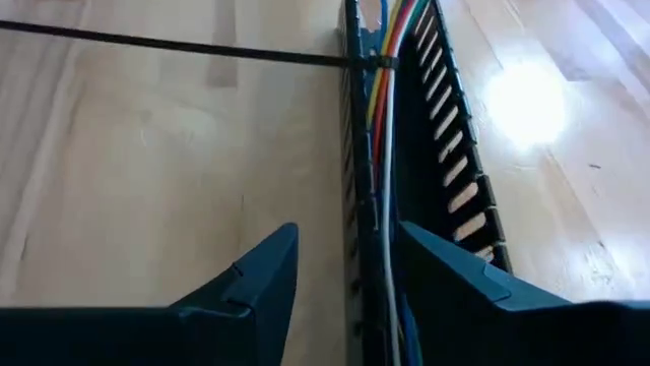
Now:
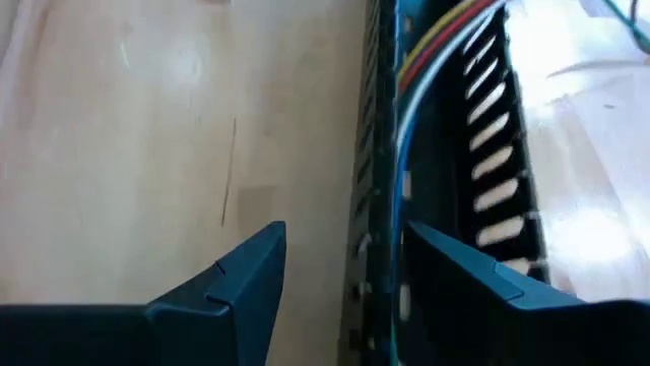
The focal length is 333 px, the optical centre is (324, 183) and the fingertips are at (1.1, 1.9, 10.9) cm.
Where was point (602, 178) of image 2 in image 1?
[587, 226]
